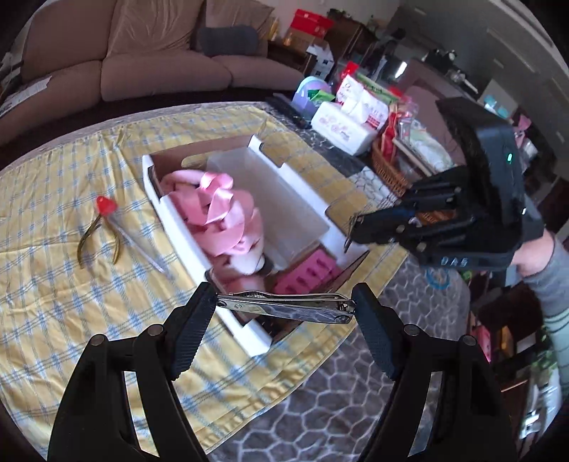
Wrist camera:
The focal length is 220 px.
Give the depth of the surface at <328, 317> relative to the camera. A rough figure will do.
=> Close to 0.11 m.
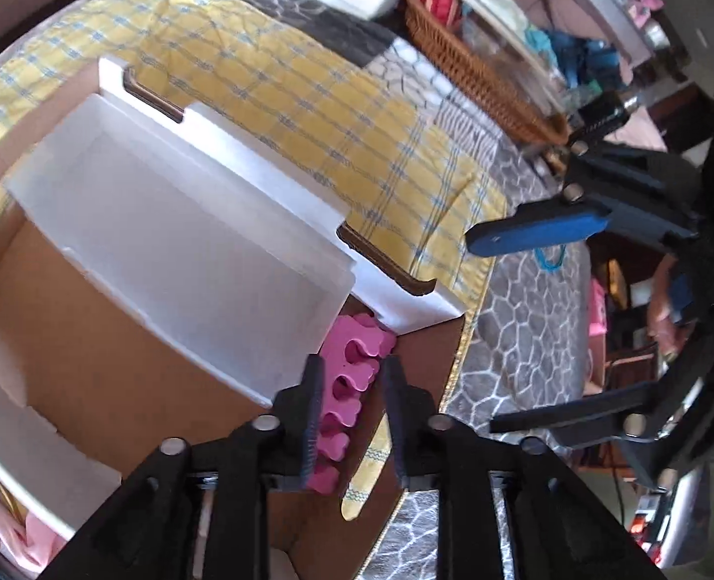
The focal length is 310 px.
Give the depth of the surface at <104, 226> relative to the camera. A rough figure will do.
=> Close to 0.10 m.
